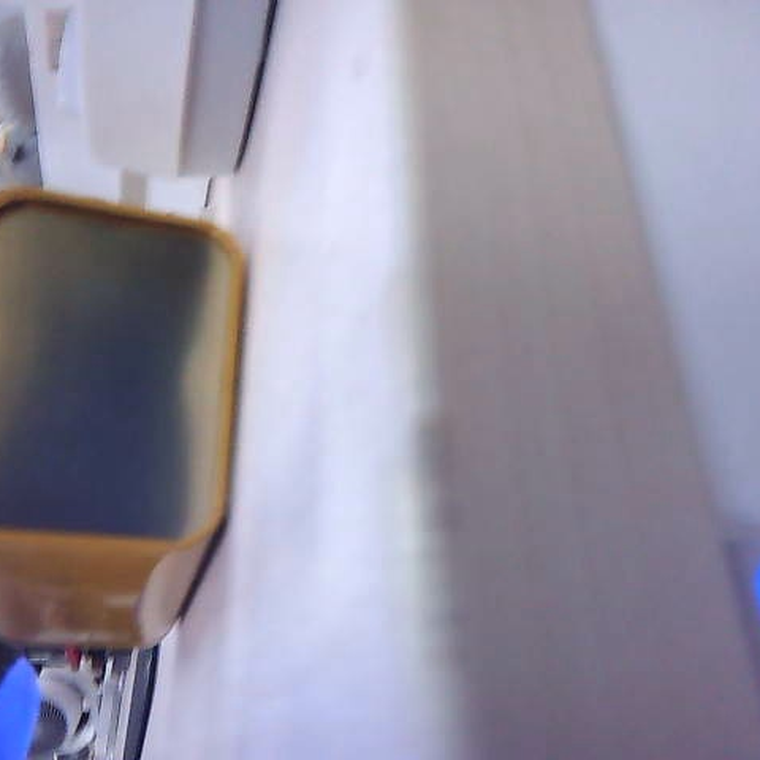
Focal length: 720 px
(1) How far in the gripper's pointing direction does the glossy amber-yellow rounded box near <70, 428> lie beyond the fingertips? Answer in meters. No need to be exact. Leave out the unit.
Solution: 0.06
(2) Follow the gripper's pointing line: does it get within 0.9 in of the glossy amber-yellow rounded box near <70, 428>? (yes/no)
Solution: no
